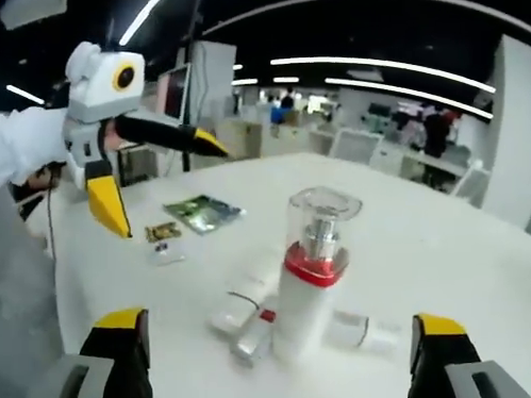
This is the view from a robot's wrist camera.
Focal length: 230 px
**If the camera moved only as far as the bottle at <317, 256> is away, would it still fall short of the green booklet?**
Yes

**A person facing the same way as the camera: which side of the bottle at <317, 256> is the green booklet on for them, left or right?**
Left

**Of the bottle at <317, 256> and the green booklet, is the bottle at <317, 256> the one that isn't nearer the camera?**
No

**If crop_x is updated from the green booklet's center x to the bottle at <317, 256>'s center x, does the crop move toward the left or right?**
Right

